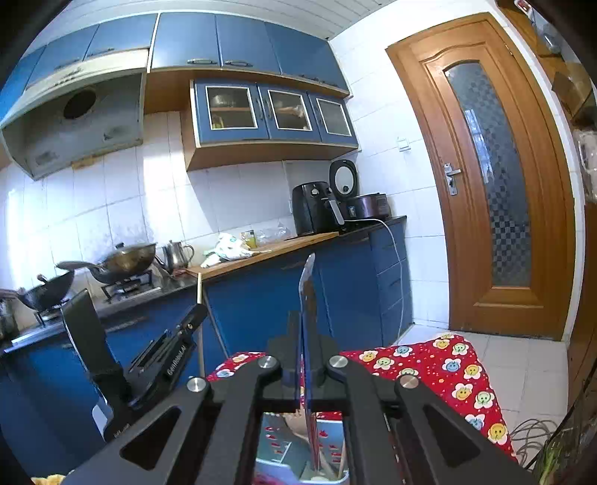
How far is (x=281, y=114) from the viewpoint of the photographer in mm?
1071

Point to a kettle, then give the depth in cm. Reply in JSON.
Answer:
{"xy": [179, 254], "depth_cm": 98.7}

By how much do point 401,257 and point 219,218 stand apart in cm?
112.0

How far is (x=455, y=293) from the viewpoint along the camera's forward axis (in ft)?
3.79

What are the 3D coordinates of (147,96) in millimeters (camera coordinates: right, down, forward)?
(-778, -833, 751)

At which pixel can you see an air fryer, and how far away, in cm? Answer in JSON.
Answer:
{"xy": [313, 209], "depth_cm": 118.1}

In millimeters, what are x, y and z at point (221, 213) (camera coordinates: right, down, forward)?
(-436, -254, 1207)

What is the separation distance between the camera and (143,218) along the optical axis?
95.5 cm

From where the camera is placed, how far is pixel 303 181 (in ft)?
4.99

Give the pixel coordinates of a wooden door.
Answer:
(496, 187)

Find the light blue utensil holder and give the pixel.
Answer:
(284, 448)

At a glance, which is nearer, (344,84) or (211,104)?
(211,104)

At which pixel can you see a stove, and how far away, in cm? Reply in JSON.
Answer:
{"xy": [129, 287], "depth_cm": 70.4}

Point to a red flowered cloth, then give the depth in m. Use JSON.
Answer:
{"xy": [459, 369], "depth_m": 0.295}

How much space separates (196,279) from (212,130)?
0.68 metres

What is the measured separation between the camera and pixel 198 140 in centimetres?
83.4

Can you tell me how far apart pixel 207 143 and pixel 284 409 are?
3.433ft

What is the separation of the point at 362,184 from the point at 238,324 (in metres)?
1.28

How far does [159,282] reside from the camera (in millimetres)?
778

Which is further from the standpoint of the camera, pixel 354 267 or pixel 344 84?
pixel 344 84

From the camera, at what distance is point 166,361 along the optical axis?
0.461 feet

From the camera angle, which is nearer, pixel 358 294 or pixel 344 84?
pixel 358 294

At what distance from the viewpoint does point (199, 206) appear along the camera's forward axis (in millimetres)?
1136
